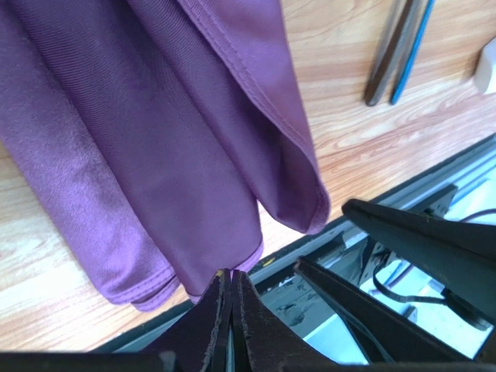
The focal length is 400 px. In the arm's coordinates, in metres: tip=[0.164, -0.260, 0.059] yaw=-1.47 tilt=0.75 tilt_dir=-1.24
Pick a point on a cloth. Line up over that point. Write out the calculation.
Cloth: at (135, 92)
Going straight down, the gripper lands at: (174, 231)
Gap right in the picture ~ -0.004 m
Gap up in the picture ~ 0.059 m
Picture right, in the arm's axes = (cos(yaw), sin(yaw)) = (cos(-1.47), sin(-1.47)) = (0.101, -0.995)
Picture up, in the arm's axes = (-sin(yaw), cos(yaw)) = (0.995, 0.101)
Move = gap right * picture right + gap up * picture up = -0.004 * (0.101, -0.995) + 0.059 * (0.995, 0.101) = (0.058, 0.010) m
New position = tip + move = (0.164, -0.260) + (0.058, 0.010) = (0.222, -0.250) m
Distance to move = sqrt(0.058**2 + 0.010**2) = 0.059 m
Lined up before the move (within 0.02 m)? 0.059 >= 0.02, so no
